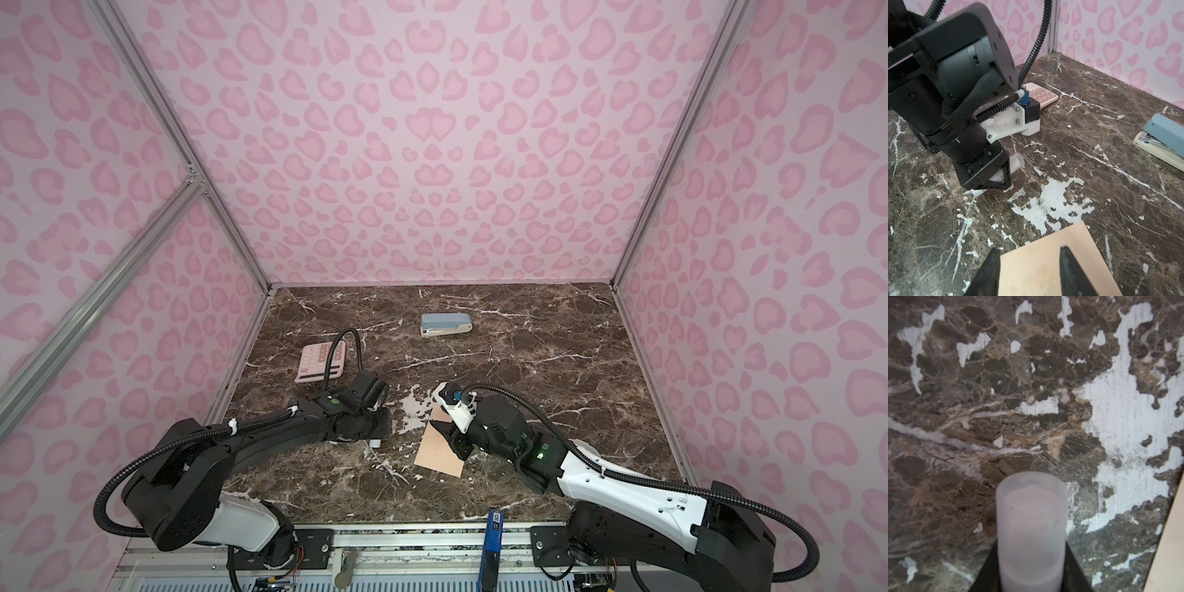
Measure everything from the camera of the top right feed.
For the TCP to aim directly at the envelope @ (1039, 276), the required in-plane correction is 2 centimeters to the right and 16 centimeters down.
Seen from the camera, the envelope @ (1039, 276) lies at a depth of 22 centimeters.
